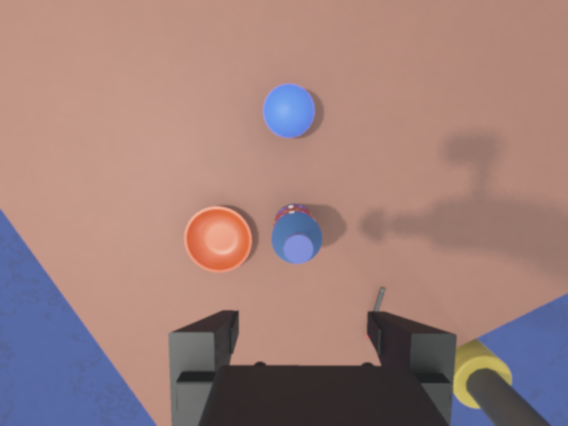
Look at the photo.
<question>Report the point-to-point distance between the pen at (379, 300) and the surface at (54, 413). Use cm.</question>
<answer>148.5 cm.</answer>
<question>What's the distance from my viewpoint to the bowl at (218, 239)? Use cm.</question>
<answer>44.0 cm.</answer>
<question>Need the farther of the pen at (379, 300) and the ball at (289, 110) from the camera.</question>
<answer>The pen.</answer>
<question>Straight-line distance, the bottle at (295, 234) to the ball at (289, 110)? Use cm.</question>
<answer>15.1 cm.</answer>
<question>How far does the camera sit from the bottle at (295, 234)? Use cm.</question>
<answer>30.4 cm.</answer>
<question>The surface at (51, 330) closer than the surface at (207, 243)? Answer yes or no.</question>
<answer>No.</answer>
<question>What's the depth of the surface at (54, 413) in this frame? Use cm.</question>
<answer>121.1 cm.</answer>
